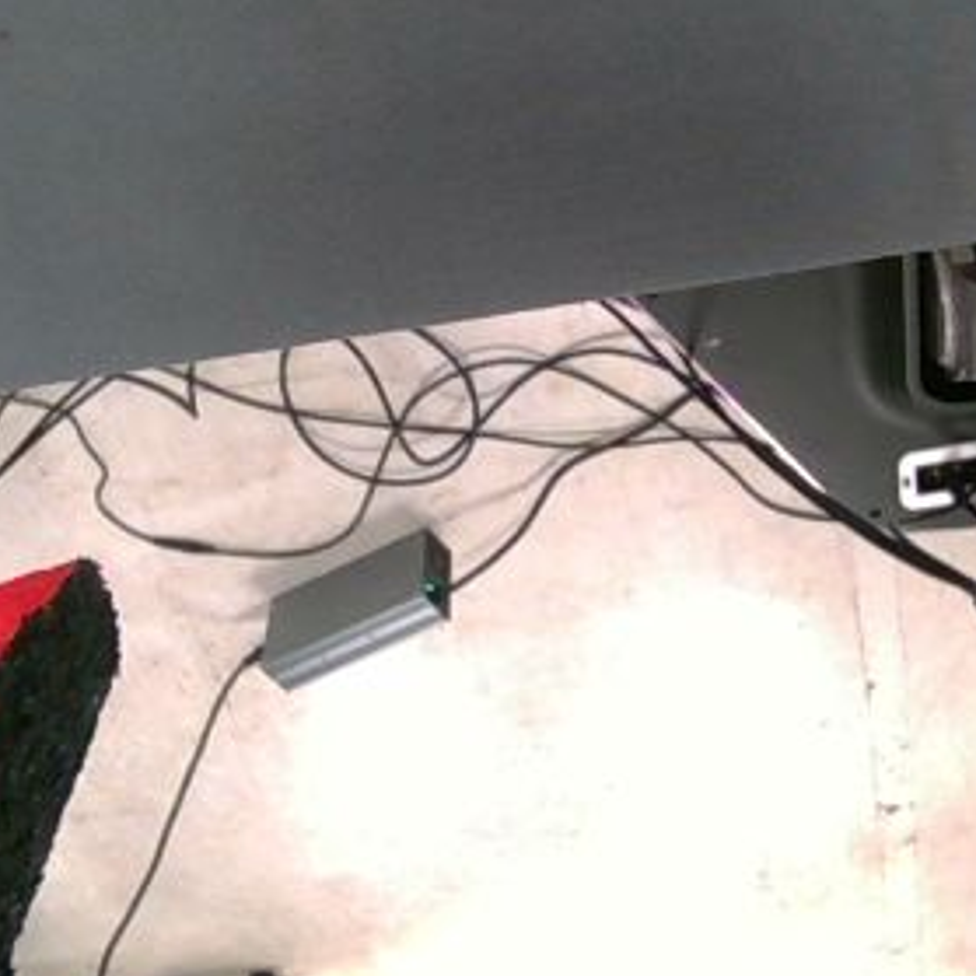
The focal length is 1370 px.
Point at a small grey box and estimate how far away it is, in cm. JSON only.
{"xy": [383, 596], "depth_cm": 139.3}
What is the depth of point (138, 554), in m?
1.435
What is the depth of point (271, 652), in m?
1.420
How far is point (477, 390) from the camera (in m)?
1.332
